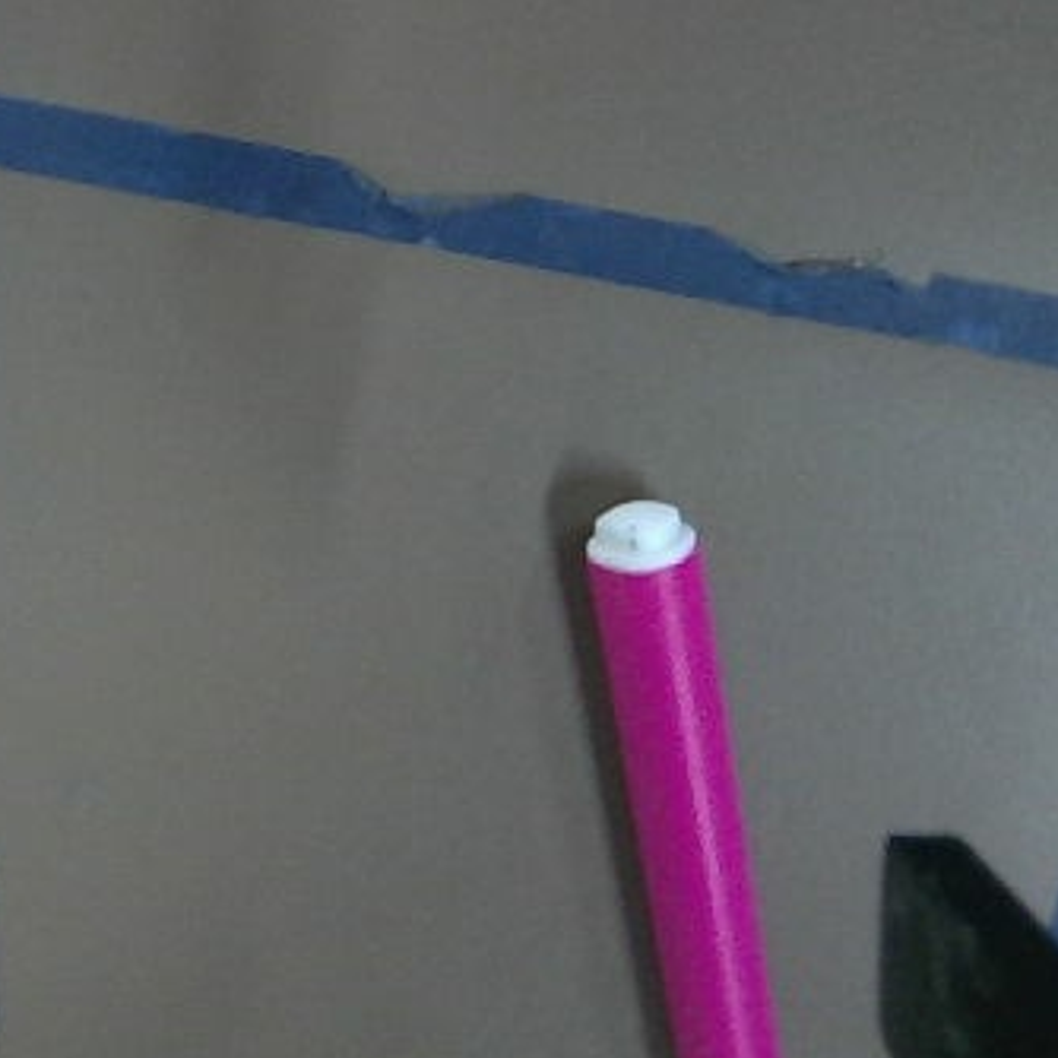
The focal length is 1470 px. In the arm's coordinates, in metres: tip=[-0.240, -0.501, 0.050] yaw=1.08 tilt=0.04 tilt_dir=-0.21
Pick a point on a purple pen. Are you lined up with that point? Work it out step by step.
Purple pen: pixel (644, 562)
Spot straight below the gripper: (393, 678)
Gap right in the picture: about 0.033 m
Gap up in the picture: about 0.021 m
Picture right, in the arm's axes = (cos(yaw), sin(yaw)) = (cos(1.08), sin(1.08)) = (0.471, 0.882)
Picture up, in the arm's axes = (-sin(yaw), cos(yaw)) = (-0.882, 0.471)
Move = gap right * picture right + gap up * picture up = 0.033 * (0.471, 0.882) + 0.021 * (-0.882, 0.471) = (-0.003, 0.039) m
Goal = tip + move = (-0.240, -0.501) + (-0.003, 0.039) = (-0.243, -0.462) m
Length of the move = sqrt((-0.003)^2 + 0.039^2) = 0.039 m
Lined up (within 0.02 m)? 0.039 >= 0.02, so no
